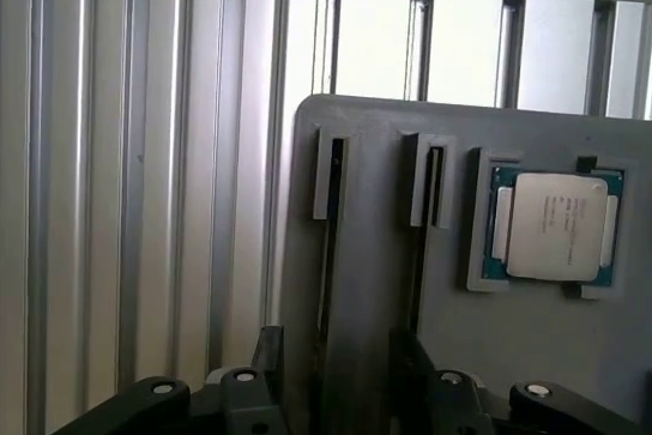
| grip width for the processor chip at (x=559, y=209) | 4 centimeters |
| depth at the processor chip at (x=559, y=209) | 18 centimeters |
